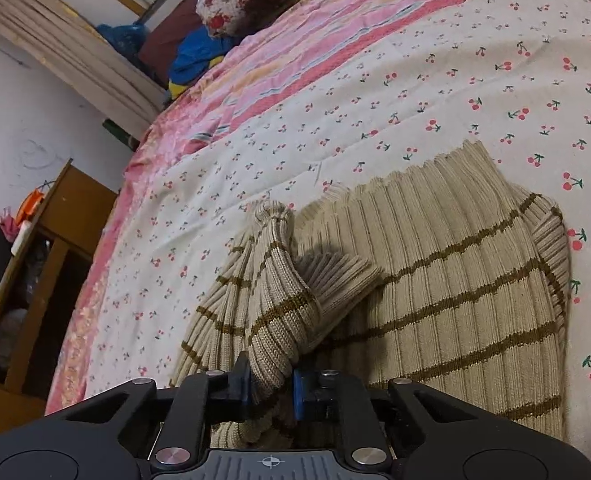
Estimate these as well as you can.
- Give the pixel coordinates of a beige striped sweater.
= (451, 281)
